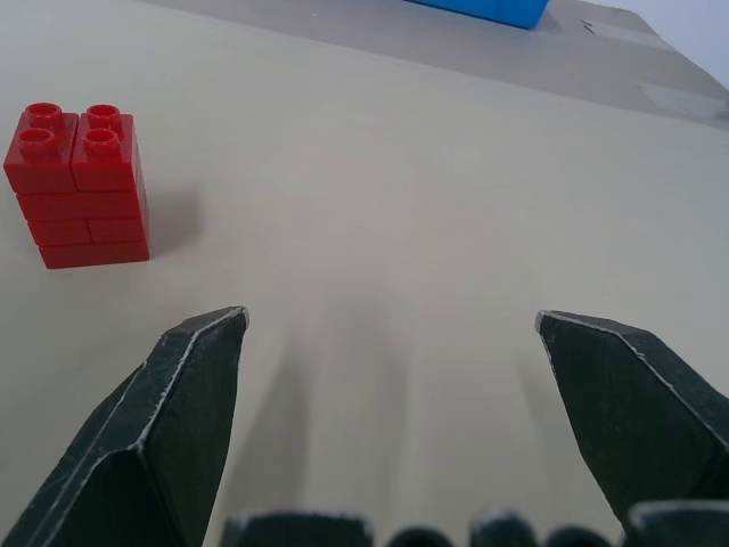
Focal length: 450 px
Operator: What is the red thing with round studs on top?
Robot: It is a stack of red toy building bricks.
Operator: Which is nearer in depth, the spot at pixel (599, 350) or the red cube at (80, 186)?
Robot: the spot at pixel (599, 350)
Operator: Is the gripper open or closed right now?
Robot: The gripper is open, with a wide gap between its two dark fingers.
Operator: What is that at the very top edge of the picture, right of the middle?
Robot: Part of a blue object, possibly a bin
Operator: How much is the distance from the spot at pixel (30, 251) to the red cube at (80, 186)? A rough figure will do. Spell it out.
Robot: four centimetres
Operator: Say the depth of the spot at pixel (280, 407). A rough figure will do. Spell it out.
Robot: twelve centimetres
